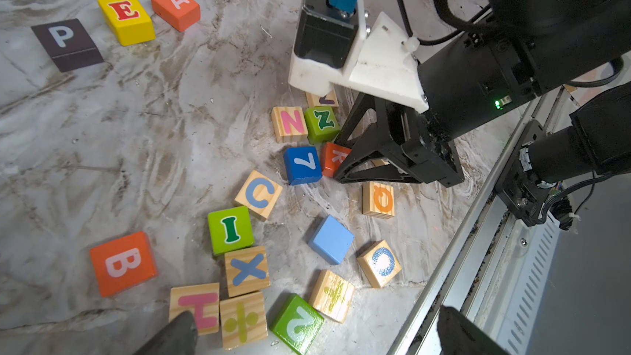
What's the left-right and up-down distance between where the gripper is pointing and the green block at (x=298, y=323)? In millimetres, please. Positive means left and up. [16, -82]
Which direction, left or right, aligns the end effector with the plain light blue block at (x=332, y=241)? right
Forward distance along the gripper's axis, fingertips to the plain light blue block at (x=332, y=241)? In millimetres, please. 107
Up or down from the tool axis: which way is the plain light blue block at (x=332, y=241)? down
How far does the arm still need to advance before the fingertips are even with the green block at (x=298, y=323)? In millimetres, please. 56
